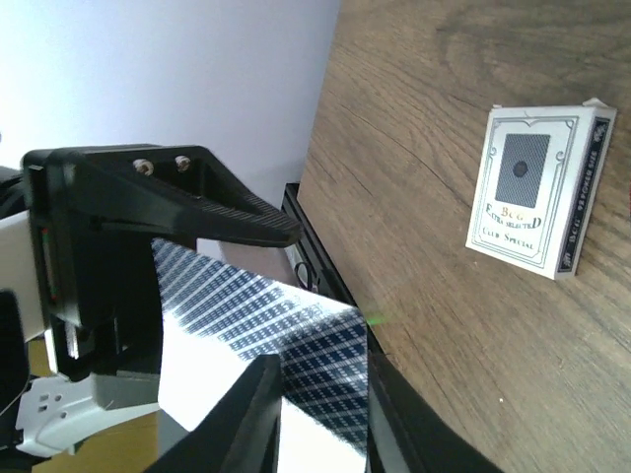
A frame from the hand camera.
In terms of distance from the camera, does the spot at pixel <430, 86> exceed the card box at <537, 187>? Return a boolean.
true
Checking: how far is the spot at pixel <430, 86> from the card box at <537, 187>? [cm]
approx. 14.8 centimetres
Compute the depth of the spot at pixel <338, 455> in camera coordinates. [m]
approx. 0.088 metres
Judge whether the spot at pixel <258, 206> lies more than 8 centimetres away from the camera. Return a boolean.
true
